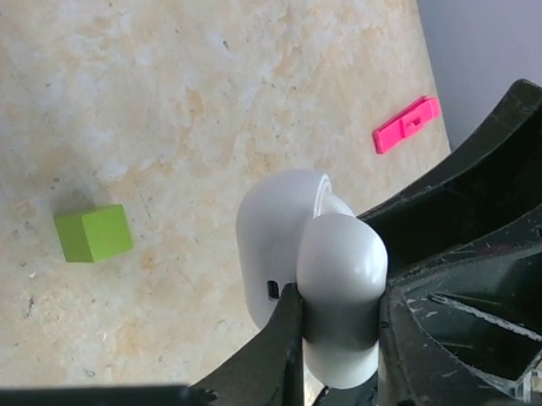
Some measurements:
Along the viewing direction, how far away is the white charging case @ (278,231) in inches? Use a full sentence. The white charging case @ (278,231) lies at roughly 5.6 inches from the camera.
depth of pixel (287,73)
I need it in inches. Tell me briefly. Pixel (287,73) lies at roughly 17.6 inches from the camera.
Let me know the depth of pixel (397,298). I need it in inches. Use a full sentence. The distance between the camera and pixel (397,298) comes out to 5.1 inches.
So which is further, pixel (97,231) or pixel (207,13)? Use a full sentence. Ranking pixel (97,231) and pixel (207,13) by depth, the farther comes out as pixel (207,13).
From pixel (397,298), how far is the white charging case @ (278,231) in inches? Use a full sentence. The vector from pixel (397,298) to the white charging case @ (278,231) has a length of 1.5 inches.
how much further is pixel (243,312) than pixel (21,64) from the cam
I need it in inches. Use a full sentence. Relative to the camera, pixel (243,312) is deeper than pixel (21,64) by 4.3 inches.
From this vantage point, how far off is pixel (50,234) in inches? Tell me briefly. Pixel (50,234) is at a depth of 11.3 inches.
